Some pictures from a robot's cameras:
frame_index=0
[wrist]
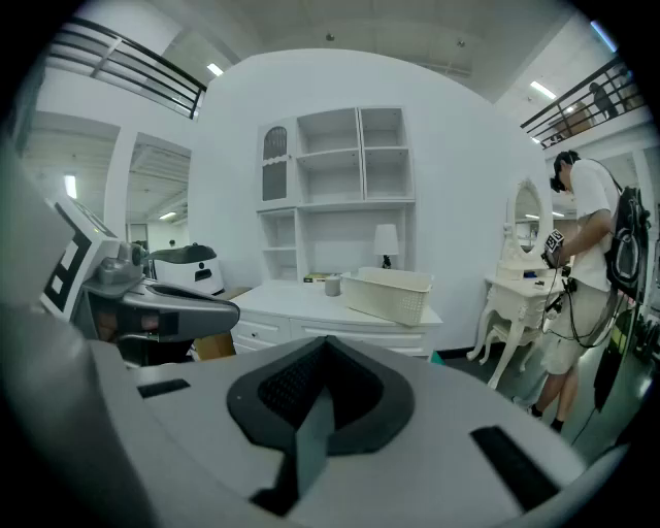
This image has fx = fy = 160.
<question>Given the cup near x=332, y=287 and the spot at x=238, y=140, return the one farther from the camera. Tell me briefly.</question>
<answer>The spot at x=238, y=140, it's more distant.</answer>
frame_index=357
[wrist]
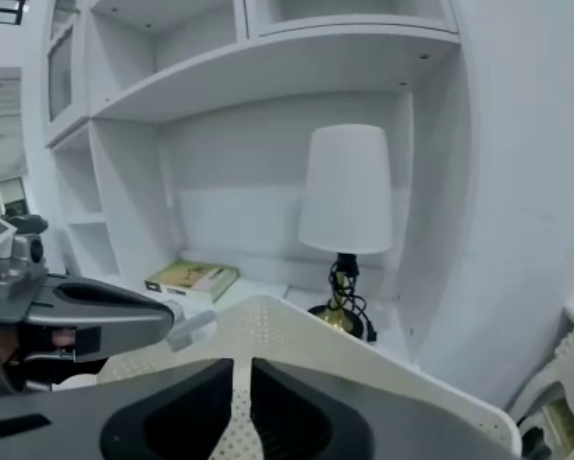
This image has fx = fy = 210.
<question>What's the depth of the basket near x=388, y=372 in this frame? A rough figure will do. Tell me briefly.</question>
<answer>About 190 mm from the camera.</answer>
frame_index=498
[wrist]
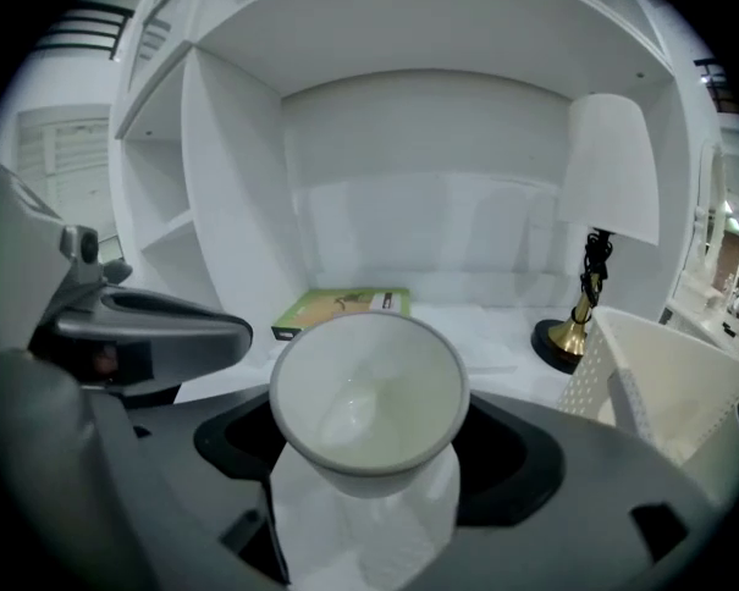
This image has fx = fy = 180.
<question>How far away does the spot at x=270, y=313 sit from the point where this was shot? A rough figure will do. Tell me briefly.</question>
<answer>312 mm or so.</answer>
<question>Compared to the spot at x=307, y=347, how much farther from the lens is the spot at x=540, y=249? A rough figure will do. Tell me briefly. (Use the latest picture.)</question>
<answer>227 mm, approximately.</answer>
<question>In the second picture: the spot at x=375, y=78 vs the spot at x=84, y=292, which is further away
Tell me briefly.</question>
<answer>The spot at x=375, y=78 is deeper.</answer>
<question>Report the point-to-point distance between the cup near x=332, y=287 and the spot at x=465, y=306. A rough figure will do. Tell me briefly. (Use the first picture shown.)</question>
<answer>1128 mm or so.</answer>
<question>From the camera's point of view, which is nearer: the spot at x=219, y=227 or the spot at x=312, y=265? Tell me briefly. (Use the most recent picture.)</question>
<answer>The spot at x=219, y=227 is nearer.</answer>
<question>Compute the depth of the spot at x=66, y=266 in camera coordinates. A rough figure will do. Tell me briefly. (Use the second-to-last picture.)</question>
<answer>812 mm, roughly.</answer>
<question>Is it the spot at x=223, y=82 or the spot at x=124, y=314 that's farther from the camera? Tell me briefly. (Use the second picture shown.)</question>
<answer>The spot at x=223, y=82 is the farther one.</answer>
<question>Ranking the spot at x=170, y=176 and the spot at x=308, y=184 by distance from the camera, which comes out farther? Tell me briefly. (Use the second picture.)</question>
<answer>It's the spot at x=170, y=176.</answer>
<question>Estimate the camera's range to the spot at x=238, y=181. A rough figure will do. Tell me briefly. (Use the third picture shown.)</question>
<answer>Roughly 222 mm.</answer>
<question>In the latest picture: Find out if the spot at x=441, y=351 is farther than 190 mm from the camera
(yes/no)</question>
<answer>no</answer>
